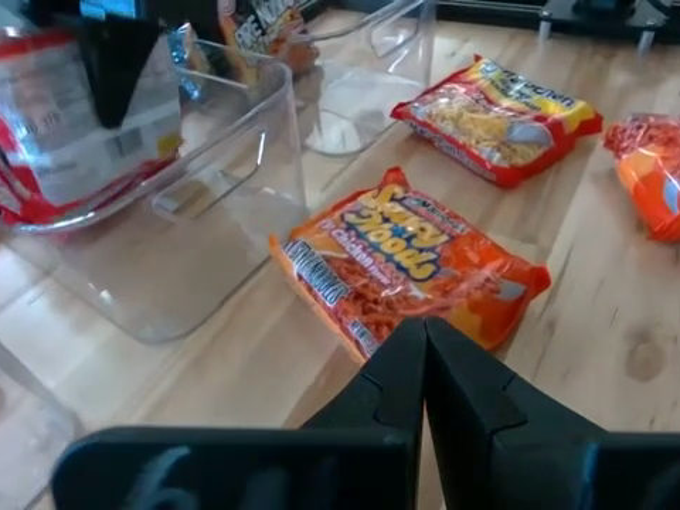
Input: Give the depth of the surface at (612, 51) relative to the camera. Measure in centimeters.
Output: 46.0 centimeters
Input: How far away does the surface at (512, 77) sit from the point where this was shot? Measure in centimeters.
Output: 38.8 centimeters
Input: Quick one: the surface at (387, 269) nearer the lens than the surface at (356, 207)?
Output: Yes
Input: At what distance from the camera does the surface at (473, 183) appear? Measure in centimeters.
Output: 34.4 centimeters
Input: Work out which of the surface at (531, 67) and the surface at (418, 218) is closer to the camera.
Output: The surface at (418, 218)
